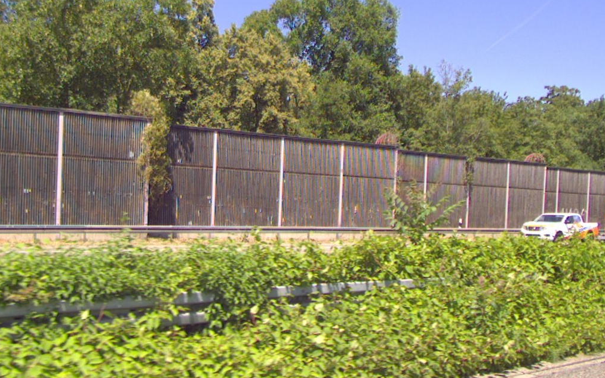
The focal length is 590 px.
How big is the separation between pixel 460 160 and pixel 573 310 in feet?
116

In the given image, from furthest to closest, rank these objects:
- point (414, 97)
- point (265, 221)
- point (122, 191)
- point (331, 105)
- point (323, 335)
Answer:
point (414, 97)
point (331, 105)
point (265, 221)
point (122, 191)
point (323, 335)

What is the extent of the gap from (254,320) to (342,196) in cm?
2883

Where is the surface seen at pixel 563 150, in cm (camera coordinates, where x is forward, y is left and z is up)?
(5773, -2327, 324)

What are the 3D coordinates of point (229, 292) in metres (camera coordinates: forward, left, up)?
(5.51, 0.70, -0.95)

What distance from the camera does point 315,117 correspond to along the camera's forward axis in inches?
1810

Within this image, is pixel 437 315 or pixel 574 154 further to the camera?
pixel 574 154

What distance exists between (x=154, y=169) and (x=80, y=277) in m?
22.1

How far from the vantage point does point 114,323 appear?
14.5ft

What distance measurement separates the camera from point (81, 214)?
24.2 meters

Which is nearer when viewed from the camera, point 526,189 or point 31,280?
point 31,280

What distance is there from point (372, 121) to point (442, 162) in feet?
40.4

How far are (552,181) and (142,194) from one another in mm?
36773

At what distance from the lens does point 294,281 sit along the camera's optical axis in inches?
240

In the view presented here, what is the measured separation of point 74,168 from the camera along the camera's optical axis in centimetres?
2398

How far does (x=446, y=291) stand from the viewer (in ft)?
23.8

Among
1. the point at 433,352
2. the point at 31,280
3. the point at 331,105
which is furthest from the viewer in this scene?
the point at 331,105

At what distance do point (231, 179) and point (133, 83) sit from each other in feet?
26.2

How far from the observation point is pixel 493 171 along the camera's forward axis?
44.1 metres

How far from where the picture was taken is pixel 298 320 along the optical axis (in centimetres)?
590

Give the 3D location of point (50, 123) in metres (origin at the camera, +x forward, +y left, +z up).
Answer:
(23.41, 10.50, 2.67)

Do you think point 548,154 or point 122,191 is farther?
point 548,154

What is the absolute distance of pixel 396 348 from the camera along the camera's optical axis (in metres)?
5.32
